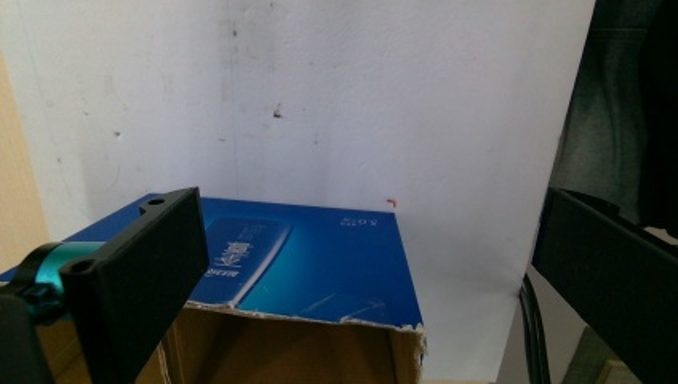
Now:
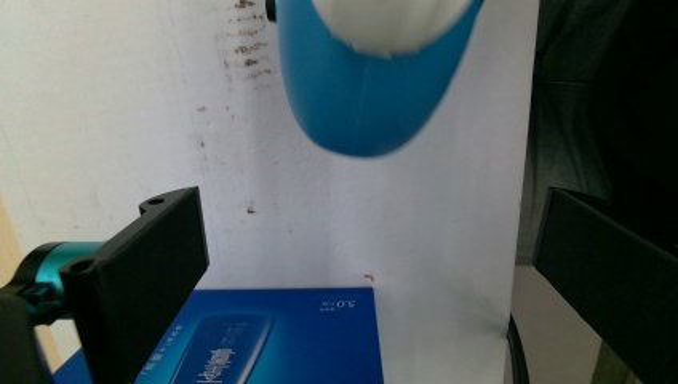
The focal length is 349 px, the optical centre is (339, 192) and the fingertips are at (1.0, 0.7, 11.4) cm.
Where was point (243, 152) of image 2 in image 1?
[278, 47]
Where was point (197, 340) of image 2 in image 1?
[212, 233]
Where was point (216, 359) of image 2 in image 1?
[233, 249]
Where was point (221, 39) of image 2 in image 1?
out of view
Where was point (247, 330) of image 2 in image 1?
[264, 231]
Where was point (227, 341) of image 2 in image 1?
[245, 237]
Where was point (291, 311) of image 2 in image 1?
[311, 221]
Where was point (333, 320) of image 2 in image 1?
[354, 235]
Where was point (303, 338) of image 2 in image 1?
[324, 243]
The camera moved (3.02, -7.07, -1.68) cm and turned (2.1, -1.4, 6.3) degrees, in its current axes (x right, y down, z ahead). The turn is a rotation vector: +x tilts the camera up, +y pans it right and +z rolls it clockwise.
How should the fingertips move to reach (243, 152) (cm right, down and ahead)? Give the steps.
Match in image 1: (278, 47)
Lens distortion: small
Corrected for the turn = (278, 47) rotated by (-2.1, 1.4, -6.3) degrees = (273, 69)
Parallax in y = 69 - 152 = -83 px
Pixels from centre = 69 - 192 = -123 px
Depth = (focal length * move down - pixels from centre * move ahead) / parallax = (349 * (-7.07) - (-123) * (-1.68)) / (-83) = (-2467.43 - 206.64) / (-83) = -2674.07 / (-83) = 32.2 cm
Right of the camera = (x - centre x) * depth / focal length = (243 - 339) * 32.2 / 349 = -8.9 cm
Down from the camera = (y - centre y) * depth / focal length = (152 - 192) * 32.2 / 349 = -3.7 cm
From the fingertips = (right, down, depth) - fingertips = (-8.9, -3.7, 32.2) - (1.0, 0.7, 11.4) = (-9.9, -4.4, 20.8) cm
Would the fingertips close on that exact spot? no
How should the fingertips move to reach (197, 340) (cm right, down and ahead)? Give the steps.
Match in image 1: (212, 233)
Lens distortion: small
Corrected for the turn = (212, 233) rotated by (-2.1, 1.4, -6.3) degrees = (227, 259)
Parallax in y = 259 - 340 = -81 px
Pixels from centre = 259 - 192 = 67 px
Depth = (focal length * move down - pixels from centre * move ahead) / parallax = (349 * (-7.07) - 67 * (-1.68)) / (-81) = (-2467.43 - (-112.56)) / (-81) = -2354.87 / (-81) = 29.1 cm
Right of the camera ≈ -12.0 cm
Down from the camera ≈ 12.5 cm
From the fingertips = (right, down, depth) - fingertips = (-12.0, 12.5, 29.1) - (1.0, 0.7, 11.4) = (-13.0, 11.8, 17.7) cm
Would the fingertips close on that exact spot? no
